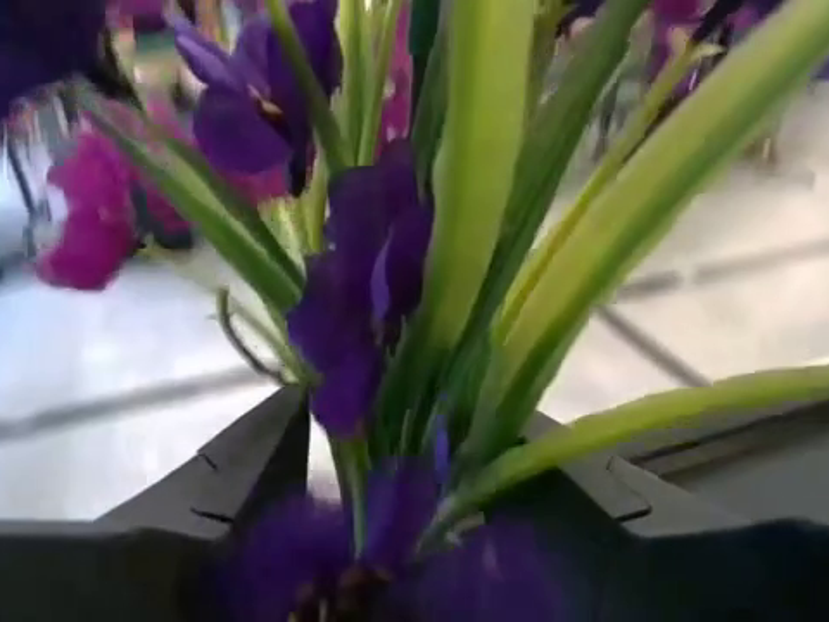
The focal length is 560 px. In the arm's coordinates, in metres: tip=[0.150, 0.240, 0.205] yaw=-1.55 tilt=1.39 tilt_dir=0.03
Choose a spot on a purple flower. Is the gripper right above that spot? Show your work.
Purple flower: pixel (361, 296)
Spot straight below the gripper: (395, 414)
Offset right in the image ≈ -0.005 m
Offset up in the image ≈ -0.006 m (measured parallel to the ground, though from here the point appears above the landing spot)
Image right, in the arm's axes = (cos(yaw), sin(yaw)) = (cos(-1.55), sin(-1.55)) = (0.021, -1.000)
Image up, in the arm's axes = (-sin(yaw), cos(yaw)) = (1.000, 0.021)
Move = offset right × image right + offset up × image up = -0.005 × (0.021, -1.000) + (-0.006) × (1.000, 0.021) = (-0.006, 0.005) m
Target = tip + move = (0.150, 0.240) + (-0.006, 0.005) = (0.144, 0.245) m
Distance to move = √((-0.006)² + 0.005²) = 0.008 m
Lined up (within 0.02 m)? 0.008 < 0.02, so yes
